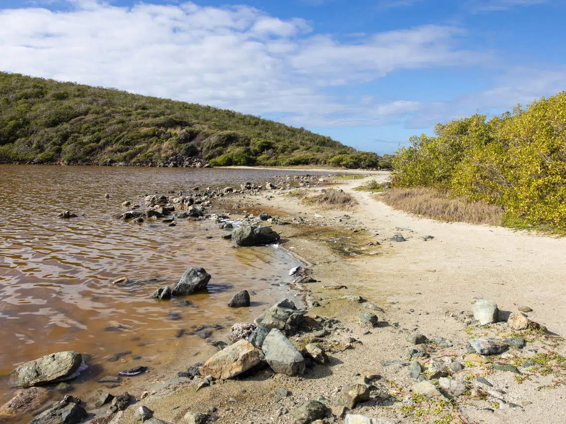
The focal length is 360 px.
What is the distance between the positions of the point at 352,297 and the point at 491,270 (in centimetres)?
351

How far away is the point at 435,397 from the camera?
12.0ft

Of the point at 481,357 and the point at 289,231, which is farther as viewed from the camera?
the point at 289,231

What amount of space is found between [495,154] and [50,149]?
62.1 metres

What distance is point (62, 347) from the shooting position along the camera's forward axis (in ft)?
17.2

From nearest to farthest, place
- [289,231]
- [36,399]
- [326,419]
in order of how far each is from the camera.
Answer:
[326,419] → [36,399] → [289,231]

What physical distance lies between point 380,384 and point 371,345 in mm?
1044

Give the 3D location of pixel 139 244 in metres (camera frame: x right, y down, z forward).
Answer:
(-4.57, 1.04, 11.33)

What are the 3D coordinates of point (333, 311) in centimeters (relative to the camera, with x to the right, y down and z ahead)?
(90, 178, 642)

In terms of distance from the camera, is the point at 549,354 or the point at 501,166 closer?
the point at 549,354

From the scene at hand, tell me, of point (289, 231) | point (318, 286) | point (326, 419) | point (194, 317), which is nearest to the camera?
point (326, 419)

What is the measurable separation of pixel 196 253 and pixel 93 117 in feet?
219

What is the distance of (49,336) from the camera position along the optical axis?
556cm

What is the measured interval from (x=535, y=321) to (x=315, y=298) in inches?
141

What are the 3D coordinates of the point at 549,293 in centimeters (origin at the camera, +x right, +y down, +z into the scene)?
(478, 147, 654)

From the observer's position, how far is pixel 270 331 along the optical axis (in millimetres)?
4920

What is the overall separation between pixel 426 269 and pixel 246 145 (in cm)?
6065

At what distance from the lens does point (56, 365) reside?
14.8ft

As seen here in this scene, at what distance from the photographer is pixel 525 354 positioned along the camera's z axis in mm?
4445

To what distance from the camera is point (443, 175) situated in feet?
64.5

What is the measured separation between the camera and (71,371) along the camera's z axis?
4522mm

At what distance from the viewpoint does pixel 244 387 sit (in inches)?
163

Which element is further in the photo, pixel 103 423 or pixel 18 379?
pixel 18 379
